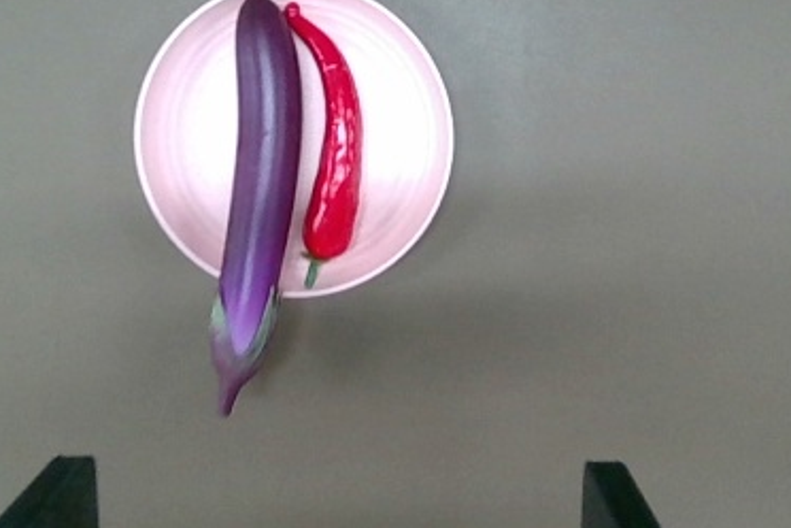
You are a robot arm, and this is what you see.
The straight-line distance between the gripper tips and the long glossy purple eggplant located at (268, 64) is 0.35 m.
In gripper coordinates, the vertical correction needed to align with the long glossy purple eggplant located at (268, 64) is 0.09 m up.
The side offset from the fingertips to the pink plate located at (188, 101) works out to 0.12 m to the left.
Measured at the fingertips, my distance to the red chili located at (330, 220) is 0.35 m.
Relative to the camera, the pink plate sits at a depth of 0.52 m.
